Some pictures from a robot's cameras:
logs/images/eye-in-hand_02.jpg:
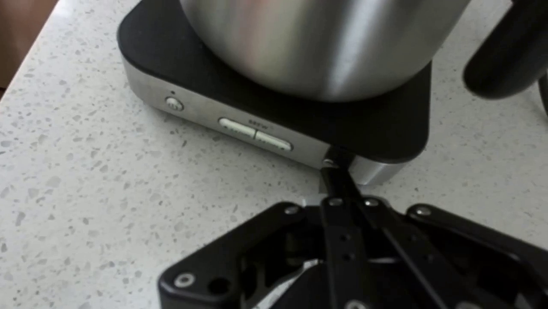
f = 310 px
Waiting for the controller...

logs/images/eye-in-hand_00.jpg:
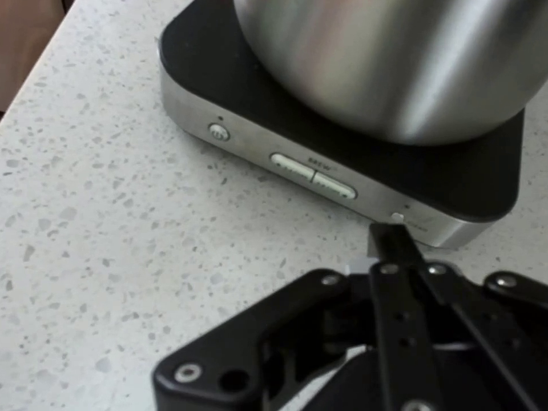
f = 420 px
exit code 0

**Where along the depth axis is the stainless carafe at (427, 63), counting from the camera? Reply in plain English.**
Somewhere near 0.145 m.

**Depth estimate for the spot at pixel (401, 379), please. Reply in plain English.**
Its depth is about 0.073 m.

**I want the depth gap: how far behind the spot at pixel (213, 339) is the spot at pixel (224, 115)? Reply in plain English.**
Around 0.079 m deeper.

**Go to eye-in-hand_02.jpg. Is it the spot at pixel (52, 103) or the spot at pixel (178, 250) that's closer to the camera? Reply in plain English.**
The spot at pixel (178, 250) is in front.

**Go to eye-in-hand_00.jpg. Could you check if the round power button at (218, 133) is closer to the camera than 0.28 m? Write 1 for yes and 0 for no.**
1

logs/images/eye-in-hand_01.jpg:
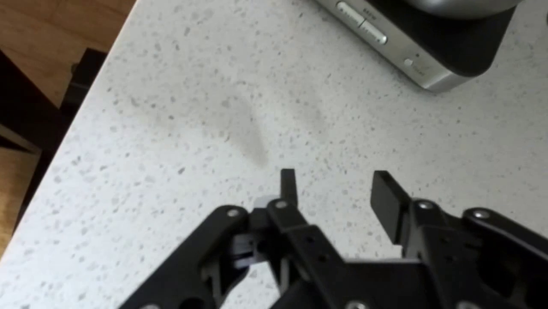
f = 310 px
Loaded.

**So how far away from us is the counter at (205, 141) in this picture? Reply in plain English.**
I'd say 0.181 m.

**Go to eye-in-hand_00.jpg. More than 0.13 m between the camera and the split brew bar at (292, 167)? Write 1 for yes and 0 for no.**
1

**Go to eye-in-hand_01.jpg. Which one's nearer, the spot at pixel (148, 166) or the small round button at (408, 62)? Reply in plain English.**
Going with the spot at pixel (148, 166).

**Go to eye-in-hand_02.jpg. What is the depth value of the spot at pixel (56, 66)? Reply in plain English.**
The spot at pixel (56, 66) sits about 0.184 m away.

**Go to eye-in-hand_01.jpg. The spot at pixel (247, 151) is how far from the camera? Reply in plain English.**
That's 0.187 m.

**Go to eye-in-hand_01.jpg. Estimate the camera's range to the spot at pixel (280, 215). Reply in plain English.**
0.117 m, roughly.

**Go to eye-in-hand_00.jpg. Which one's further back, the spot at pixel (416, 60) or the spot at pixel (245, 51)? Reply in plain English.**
The spot at pixel (245, 51) is deeper.

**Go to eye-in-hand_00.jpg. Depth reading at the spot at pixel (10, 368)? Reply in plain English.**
Close to 0.143 m.

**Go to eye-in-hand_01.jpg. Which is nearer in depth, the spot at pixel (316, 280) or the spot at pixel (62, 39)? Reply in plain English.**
The spot at pixel (316, 280) is closer to the camera.

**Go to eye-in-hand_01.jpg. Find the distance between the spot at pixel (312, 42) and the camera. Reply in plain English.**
0.217 m.

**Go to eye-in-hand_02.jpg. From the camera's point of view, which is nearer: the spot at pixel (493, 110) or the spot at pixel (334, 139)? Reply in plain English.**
I'd say the spot at pixel (334, 139).

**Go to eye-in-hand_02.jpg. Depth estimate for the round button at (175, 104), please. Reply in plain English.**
Approximately 0.162 m.

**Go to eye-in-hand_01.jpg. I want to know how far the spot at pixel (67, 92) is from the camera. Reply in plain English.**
0.899 m from the camera.

